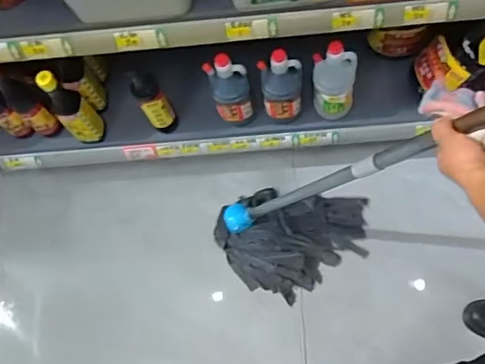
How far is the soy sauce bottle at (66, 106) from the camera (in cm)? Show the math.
Endpoints: (37, 72), (101, 141)
Actual size ≈ 20.7 cm
Size in pixels = √((101 - 37)² + (141 - 72)²) = 94 px
Focal length ≈ 510 px
Depth = focal length · actual size / size in pixels = 510 · 20.7 / 94 = 112.3 cm
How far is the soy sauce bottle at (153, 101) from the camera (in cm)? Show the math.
Endpoints: (133, 70), (171, 132)
Actual size ≈ 15.9 cm
Size in pixels = √((171 - 133)² + (132 - 70)²) = 73 px
Depth = focal length · actual size / size in pixels = 510 · 15.9 / 73 = 111.1 cm
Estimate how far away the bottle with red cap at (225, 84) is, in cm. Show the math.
Endpoints: (219, 52), (243, 124)
Actual size ≈ 16.5 cm
Size in pixels = √((243 - 219)² + (124 - 52)²) = 76 px
Depth = focal length · actual size / size in pixels = 510 · 16.5 / 76 = 110.7 cm
